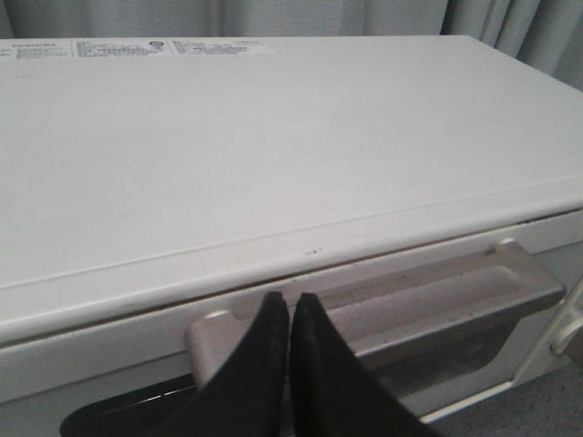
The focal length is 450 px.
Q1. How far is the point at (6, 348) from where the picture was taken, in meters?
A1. Around 0.11 meters.

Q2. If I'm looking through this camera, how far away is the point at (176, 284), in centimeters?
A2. Roughly 12 centimeters.

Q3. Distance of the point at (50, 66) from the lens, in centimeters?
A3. Roughly 22 centimeters.

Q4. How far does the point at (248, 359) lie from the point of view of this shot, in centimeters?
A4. 8 centimeters.

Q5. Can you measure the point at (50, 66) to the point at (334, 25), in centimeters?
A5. The distance is about 22 centimeters.

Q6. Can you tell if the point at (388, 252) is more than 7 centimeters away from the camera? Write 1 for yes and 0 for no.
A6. 1

